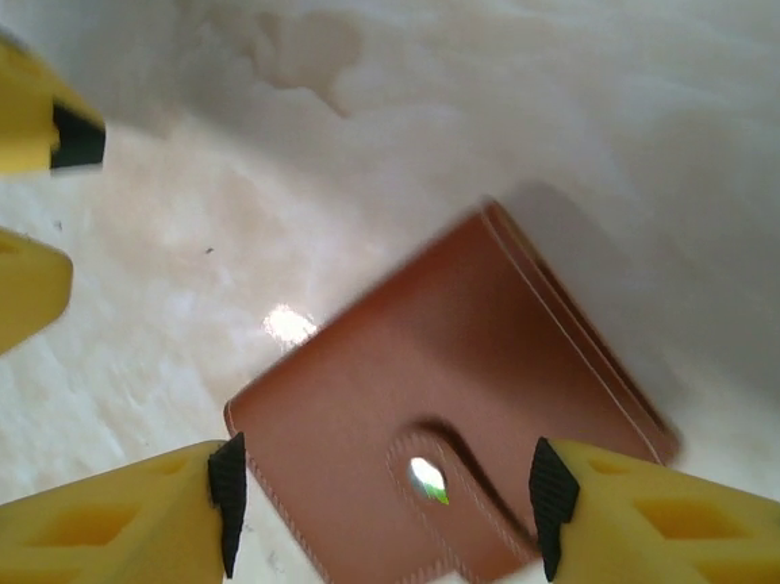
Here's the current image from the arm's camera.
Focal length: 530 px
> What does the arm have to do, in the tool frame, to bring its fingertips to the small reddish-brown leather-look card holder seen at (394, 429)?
0.2 centimeters right / 2.7 centimeters down / 3.9 centimeters forward.
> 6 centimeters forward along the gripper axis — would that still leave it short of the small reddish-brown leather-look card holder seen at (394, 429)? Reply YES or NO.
NO.
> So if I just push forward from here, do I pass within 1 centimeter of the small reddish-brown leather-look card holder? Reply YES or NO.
NO.
